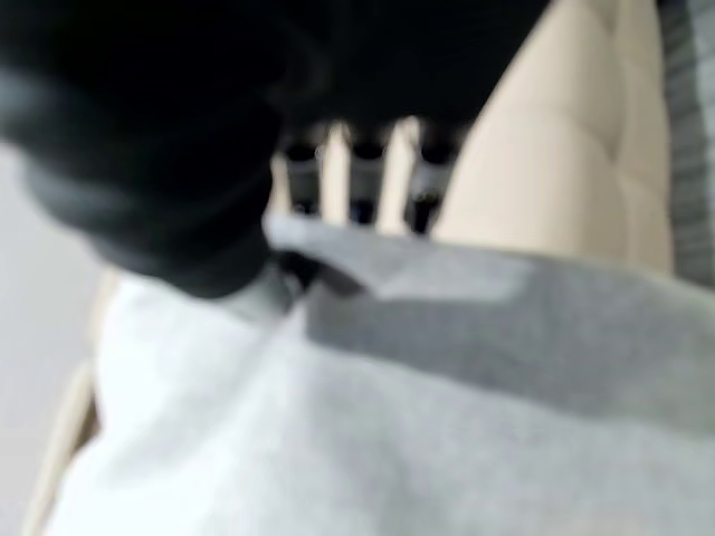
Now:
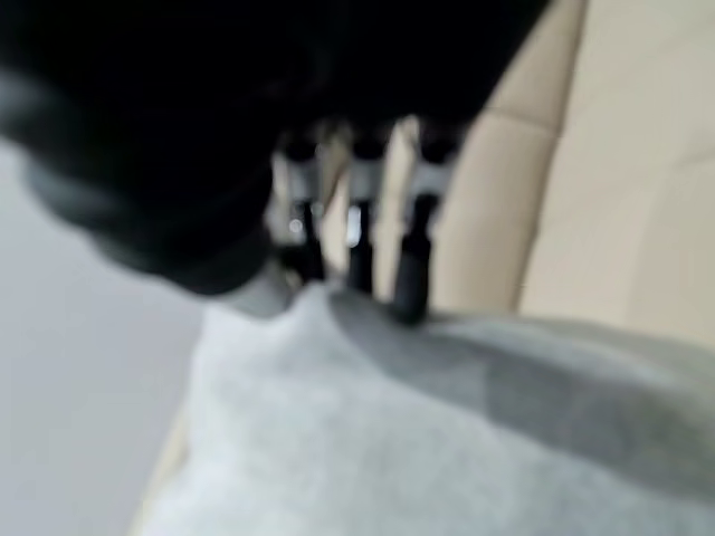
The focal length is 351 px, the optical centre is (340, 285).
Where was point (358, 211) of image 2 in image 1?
on the gripper
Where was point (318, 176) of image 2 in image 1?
on the gripper
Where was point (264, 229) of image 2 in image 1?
on the gripper
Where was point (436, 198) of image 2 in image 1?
on the gripper
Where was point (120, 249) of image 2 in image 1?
on the gripper
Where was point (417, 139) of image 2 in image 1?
on the gripper
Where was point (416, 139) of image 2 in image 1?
on the gripper
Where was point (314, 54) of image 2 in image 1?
on the gripper
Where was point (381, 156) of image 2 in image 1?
on the gripper
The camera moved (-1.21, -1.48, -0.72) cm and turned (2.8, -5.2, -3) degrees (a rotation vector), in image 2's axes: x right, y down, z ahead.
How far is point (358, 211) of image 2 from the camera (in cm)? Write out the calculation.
Match in image 1: it moves with the camera, so can't triangulate
Depth by eye ≈ 12.1 cm
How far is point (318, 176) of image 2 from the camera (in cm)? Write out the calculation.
Match in image 1: it moves with the camera, so can't triangulate
Depth by eye ≈ 11.4 cm
